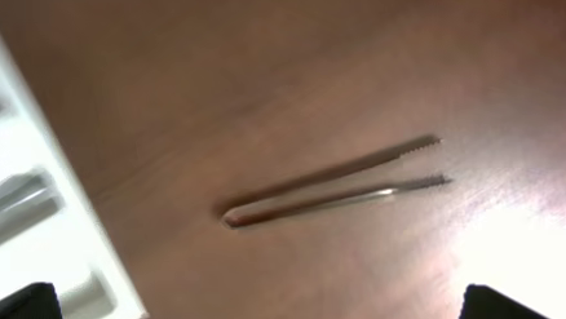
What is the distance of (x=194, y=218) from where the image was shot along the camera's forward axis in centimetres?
41.6

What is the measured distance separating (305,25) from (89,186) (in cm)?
26.9

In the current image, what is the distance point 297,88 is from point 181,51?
12.1cm

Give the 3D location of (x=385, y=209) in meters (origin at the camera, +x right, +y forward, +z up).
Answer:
(0.101, 0.426, -0.050)

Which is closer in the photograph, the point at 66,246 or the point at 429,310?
the point at 66,246

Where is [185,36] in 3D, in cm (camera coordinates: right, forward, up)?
(-9.7, 40.7, 12.2)

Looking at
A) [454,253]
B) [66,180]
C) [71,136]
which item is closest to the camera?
[66,180]

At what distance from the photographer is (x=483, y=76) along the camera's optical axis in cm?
42.5

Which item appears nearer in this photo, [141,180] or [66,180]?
[66,180]

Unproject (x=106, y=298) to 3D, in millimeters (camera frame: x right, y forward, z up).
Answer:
(-175, 405, -138)

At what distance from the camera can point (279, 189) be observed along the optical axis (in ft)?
1.38

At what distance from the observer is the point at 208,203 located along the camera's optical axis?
0.42 meters

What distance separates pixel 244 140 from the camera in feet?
1.36

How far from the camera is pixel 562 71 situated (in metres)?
0.43

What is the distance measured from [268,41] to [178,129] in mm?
124

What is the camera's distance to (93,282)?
0.41m

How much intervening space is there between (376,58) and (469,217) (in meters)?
0.18

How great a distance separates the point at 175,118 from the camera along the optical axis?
0.41 m

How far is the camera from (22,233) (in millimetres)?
401

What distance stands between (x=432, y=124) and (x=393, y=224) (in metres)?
0.11

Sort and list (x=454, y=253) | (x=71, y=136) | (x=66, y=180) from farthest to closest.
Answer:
(x=454, y=253) → (x=71, y=136) → (x=66, y=180)

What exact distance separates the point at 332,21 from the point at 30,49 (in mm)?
303

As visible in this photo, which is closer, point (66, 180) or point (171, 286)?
point (66, 180)
